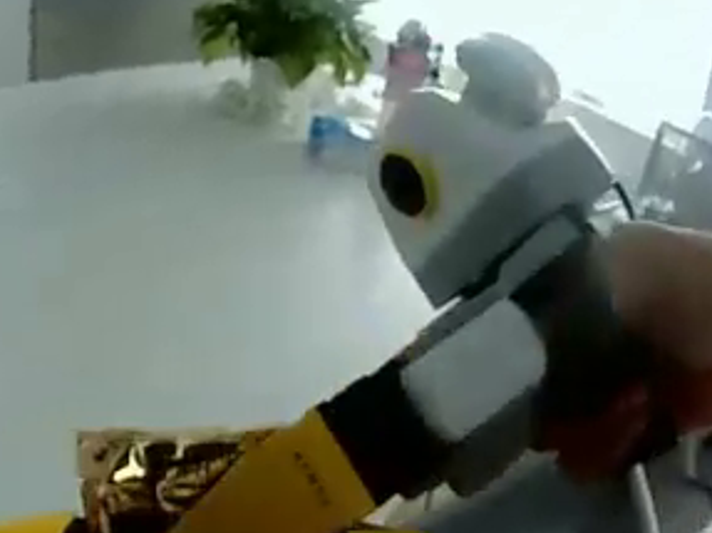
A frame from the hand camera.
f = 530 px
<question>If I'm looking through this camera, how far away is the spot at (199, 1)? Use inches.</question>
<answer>96.8 inches</answer>
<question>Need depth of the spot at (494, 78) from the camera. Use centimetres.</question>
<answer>16.1 centimetres</answer>
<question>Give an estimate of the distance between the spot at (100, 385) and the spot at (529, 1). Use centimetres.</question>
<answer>225.7 centimetres</answer>
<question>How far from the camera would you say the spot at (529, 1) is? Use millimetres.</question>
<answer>1977 millimetres</answer>
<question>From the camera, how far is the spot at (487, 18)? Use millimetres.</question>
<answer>2078 millimetres</answer>
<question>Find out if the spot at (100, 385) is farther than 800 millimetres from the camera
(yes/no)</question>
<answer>No</answer>
